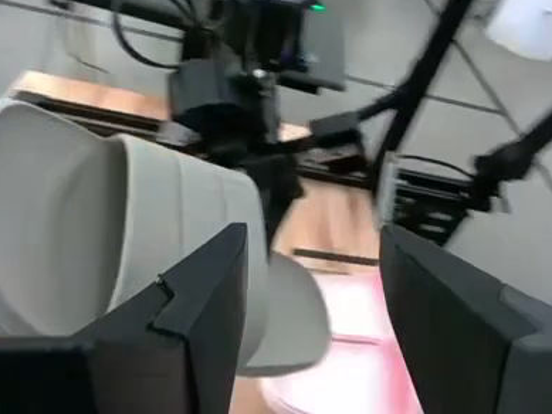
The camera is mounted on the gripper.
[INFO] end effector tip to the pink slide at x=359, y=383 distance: 42.4 centimeters.
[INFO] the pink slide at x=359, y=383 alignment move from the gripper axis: 7.8 centimeters to the right; 31.9 centimeters down.
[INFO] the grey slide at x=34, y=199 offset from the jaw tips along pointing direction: 6.2 centimeters.
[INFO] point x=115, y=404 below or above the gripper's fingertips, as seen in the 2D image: Below.
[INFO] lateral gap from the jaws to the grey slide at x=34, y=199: 10.1 centimeters to the left.
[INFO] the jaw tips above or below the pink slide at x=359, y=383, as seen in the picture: Above.
